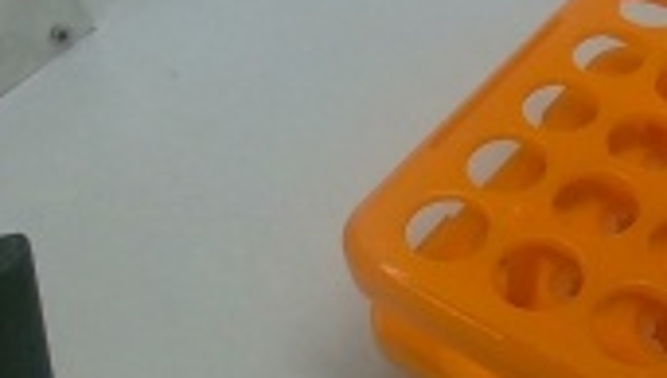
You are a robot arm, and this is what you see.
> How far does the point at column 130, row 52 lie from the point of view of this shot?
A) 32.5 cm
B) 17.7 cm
A
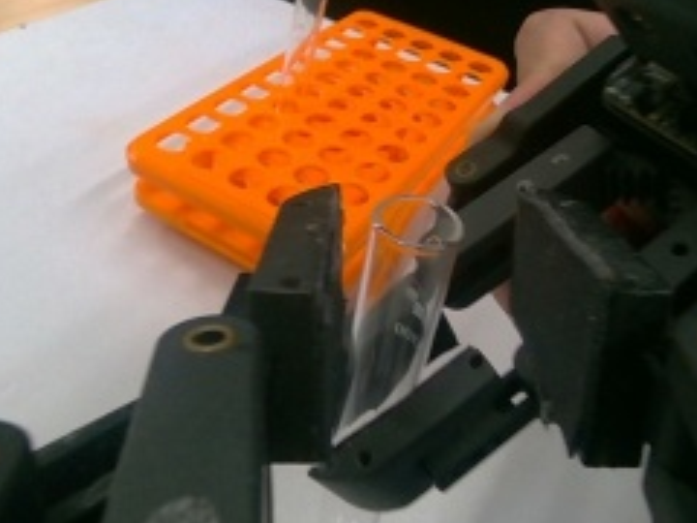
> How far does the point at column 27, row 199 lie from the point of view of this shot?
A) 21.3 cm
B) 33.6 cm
B
